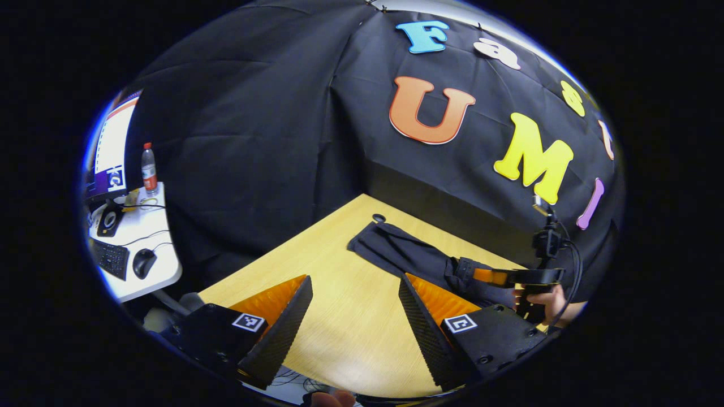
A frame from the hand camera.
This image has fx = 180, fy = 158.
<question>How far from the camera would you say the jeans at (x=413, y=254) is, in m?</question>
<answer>0.482 m</answer>
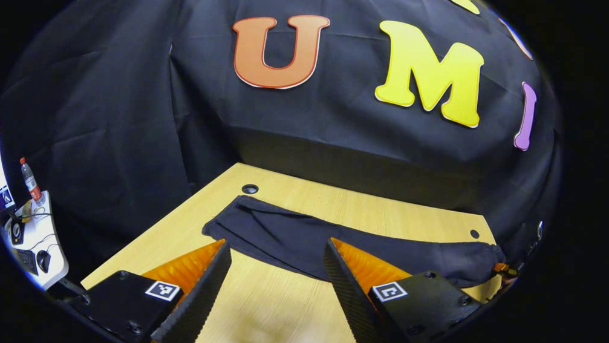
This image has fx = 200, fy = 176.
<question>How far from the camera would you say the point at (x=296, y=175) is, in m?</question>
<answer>0.668 m</answer>
